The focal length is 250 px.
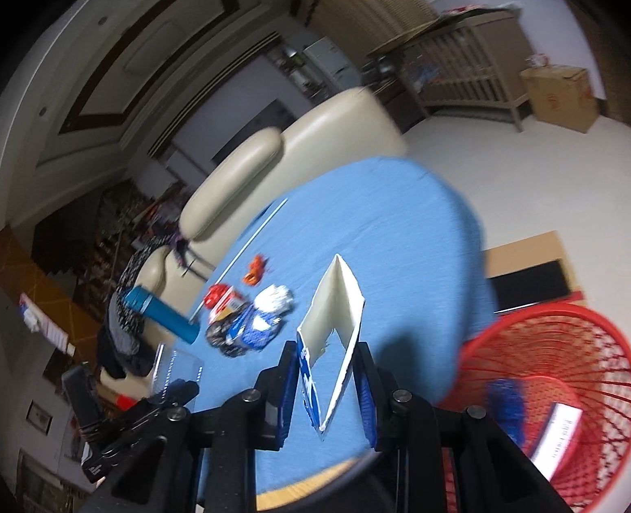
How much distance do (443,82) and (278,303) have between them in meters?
2.159

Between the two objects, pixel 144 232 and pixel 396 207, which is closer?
pixel 396 207

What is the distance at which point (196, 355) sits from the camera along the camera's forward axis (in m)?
0.519

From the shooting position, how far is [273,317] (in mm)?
360

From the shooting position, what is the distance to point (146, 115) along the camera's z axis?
296.0cm

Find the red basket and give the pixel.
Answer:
[563,361]

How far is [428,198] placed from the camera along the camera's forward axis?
1.072 feet

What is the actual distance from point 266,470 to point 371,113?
0.960m

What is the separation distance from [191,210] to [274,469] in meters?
0.865

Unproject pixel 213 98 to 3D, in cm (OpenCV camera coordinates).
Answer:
(-185.7, -292.2, 360.3)

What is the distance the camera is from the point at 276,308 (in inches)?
14.17

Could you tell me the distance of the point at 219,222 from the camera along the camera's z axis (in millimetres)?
887

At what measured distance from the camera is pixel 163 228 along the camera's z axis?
2977 mm

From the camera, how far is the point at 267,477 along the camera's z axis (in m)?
0.189

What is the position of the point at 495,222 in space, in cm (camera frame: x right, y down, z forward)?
(80.8, -17.7, 91.0)

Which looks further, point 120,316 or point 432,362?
point 120,316

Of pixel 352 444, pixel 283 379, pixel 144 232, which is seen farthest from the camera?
pixel 144 232
